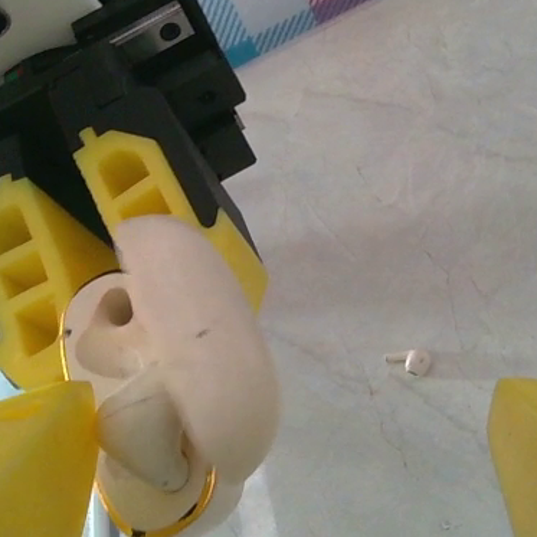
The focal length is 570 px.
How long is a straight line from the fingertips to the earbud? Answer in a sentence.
Distance is 0.305 m.

